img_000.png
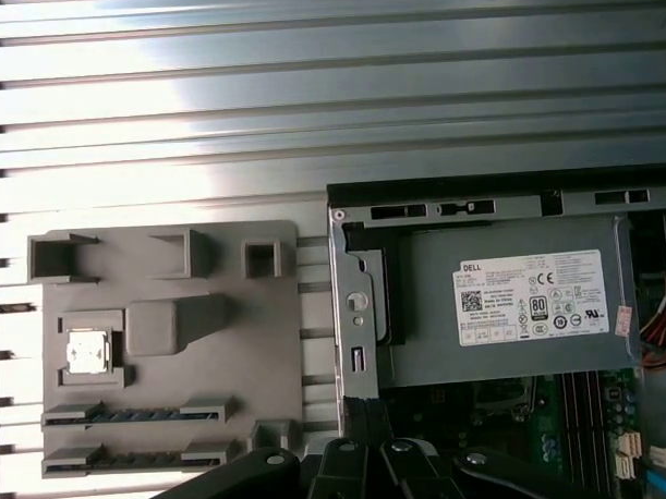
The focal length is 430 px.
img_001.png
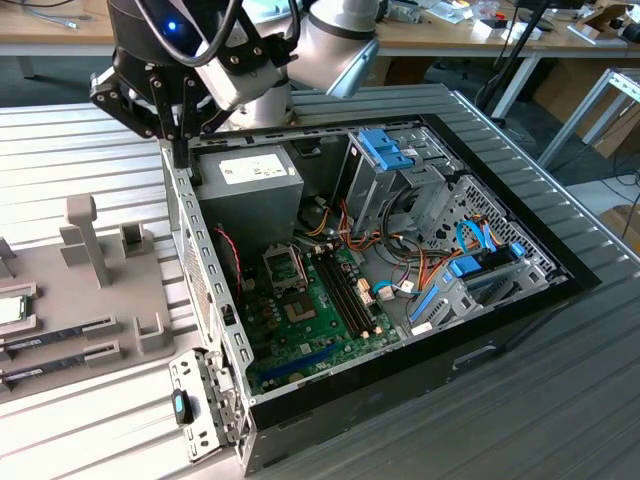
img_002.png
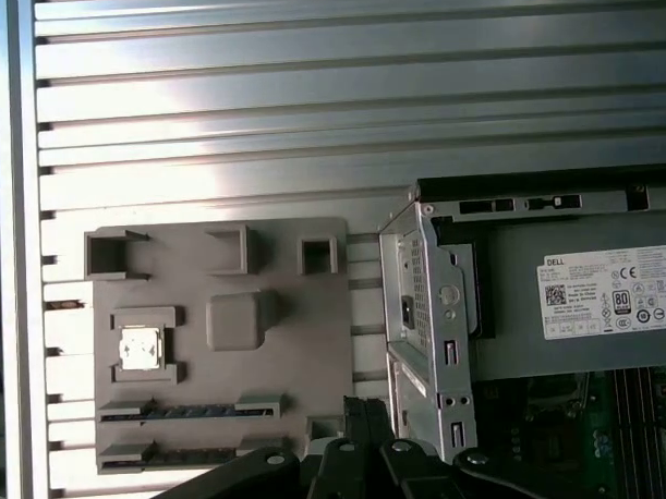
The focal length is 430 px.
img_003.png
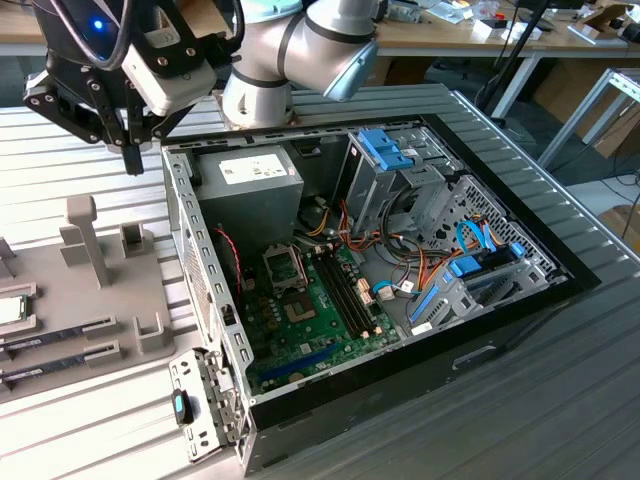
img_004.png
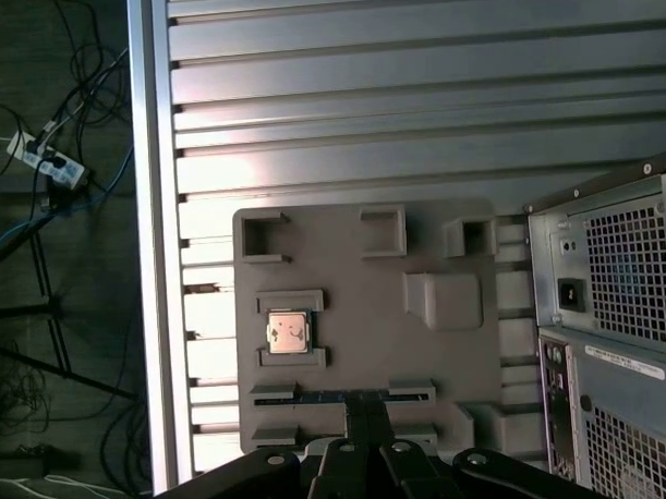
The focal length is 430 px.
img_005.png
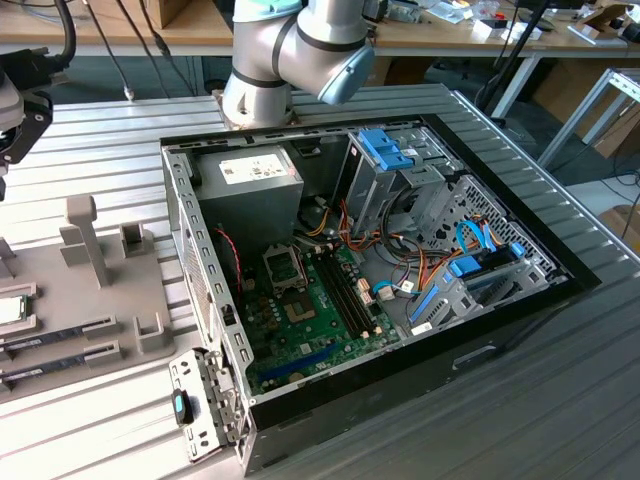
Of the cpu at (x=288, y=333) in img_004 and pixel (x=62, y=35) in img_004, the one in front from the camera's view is the cpu at (x=288, y=333) in img_004.
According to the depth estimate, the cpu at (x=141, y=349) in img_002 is 13.8 inches from the camera.
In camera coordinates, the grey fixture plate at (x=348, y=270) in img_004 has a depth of 14.2 inches.
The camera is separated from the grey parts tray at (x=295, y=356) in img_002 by 14.4 inches.
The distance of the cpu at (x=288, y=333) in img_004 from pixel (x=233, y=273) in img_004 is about 2.7 inches.
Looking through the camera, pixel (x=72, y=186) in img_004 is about 48.0 inches away.
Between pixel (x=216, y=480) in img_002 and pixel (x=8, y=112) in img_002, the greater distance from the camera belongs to pixel (x=8, y=112) in img_002.
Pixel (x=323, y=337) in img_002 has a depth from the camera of 14.5 inches.
